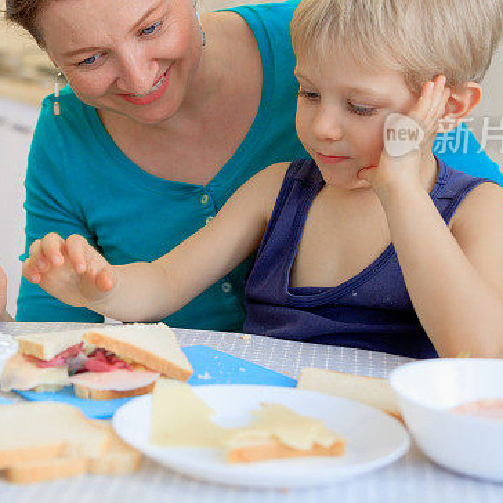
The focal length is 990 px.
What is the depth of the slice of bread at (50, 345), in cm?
102.2
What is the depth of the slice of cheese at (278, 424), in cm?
77.7
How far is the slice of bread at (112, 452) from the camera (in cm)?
76.9
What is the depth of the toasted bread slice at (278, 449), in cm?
76.4
